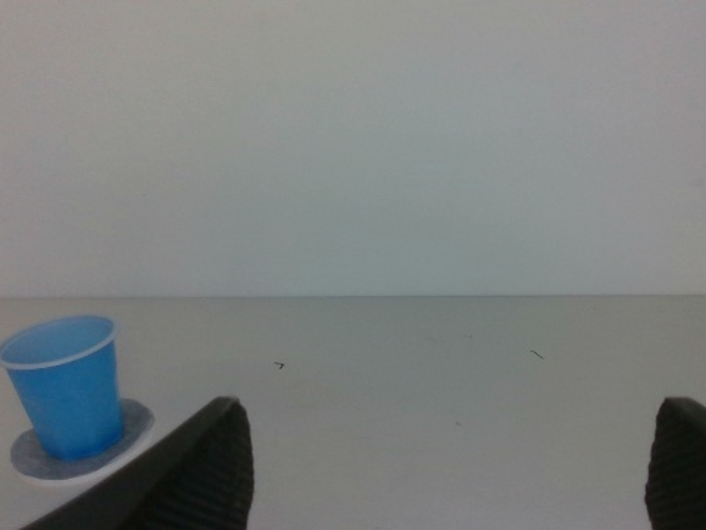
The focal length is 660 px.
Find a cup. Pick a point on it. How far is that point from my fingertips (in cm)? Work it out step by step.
Where the fingertips would meet: pixel (450, 447), depth ≈ 11.9 cm
Cup: pixel (65, 383), depth ≈ 40.2 cm
Forward = object depth - fingertip depth = 40.2 - 11.9 = 28.3 cm
Right of the fingertips ≈ -21.4 cm
Down from the fingertips ≈ 3.7 cm
Straight-line distance = √(forward² + right² + down²) = √(28.3² + (-21.4)² + 3.7²) = 35.7 cm
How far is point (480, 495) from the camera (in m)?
0.39
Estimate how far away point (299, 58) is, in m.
0.58
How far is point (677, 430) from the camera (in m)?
0.11
